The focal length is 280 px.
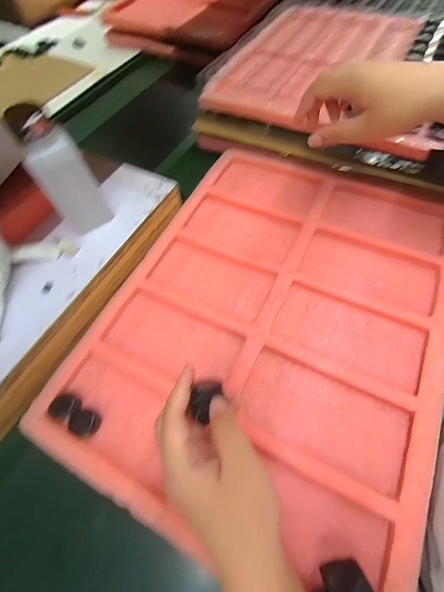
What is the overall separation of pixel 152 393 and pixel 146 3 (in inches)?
42.16

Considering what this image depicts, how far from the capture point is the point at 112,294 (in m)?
0.363

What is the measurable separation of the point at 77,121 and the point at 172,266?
56.3 centimetres

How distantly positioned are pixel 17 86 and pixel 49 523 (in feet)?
3.252

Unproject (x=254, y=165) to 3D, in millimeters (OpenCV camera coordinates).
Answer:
(54, -220, 472)

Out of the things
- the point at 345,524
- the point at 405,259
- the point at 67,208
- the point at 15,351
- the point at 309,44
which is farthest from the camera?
the point at 309,44

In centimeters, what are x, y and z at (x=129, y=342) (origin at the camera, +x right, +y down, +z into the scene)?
(-11.1, 5.5, 33.3)

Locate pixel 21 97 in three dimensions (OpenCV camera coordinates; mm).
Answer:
(-508, -503, 704)

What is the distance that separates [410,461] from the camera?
258 mm

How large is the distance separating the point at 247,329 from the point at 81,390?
0.653 feet

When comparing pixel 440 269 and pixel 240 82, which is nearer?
pixel 440 269

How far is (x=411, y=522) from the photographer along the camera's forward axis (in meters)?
0.233

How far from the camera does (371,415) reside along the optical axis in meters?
0.287

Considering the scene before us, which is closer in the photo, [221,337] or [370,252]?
[221,337]

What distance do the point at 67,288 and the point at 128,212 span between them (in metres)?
0.129

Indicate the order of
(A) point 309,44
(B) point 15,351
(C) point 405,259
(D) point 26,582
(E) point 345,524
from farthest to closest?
(A) point 309,44
(D) point 26,582
(C) point 405,259
(B) point 15,351
(E) point 345,524

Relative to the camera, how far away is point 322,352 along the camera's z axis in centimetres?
31.6

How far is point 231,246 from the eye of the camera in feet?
1.294

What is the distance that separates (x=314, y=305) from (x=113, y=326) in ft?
0.819

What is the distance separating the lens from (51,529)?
0.522m

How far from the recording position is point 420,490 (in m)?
0.244

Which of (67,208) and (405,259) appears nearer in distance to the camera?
(67,208)

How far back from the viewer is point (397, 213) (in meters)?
0.408
